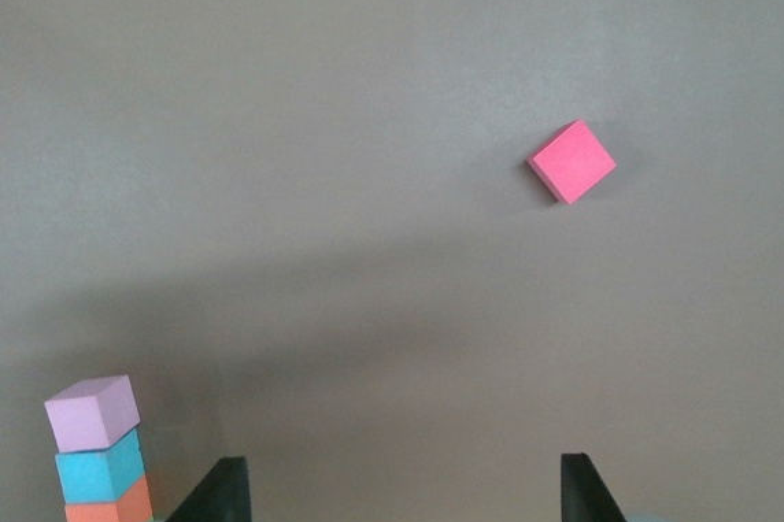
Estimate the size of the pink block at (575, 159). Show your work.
Physical size ≈ 6.2 cm
Endpoints: (547, 184), (597, 141)
Size in the image = sqrt((597 - 547)^2 + (184 - 141)^2) = 66 px
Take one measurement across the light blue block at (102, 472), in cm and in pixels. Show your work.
Physical size ≈ 5.9 cm
Endpoints: (96, 452), (111, 500)
Size in the image = sqrt((111 - 96)^2 + (500 - 452)^2) = 50 px
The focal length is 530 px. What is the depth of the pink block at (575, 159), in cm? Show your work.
Depth = focal length * physical size / size in the image = 530 * 6.2 / 66 = 49.8 cm
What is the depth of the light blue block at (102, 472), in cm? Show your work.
Depth = focal length * physical size / size in the image = 530 * 5.9 / 50 = 62.5 cm
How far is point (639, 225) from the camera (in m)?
0.582
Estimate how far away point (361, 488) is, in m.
0.655
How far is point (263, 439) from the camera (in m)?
0.647
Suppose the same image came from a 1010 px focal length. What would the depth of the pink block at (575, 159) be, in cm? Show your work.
Depth = focal length * physical size / size in the image = 1010 * 6.2 / 66 = 94.9 cm
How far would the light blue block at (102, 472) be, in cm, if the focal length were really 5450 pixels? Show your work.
Depth = focal length * physical size / size in the image = 5450 * 5.9 / 50 = 643.1 cm
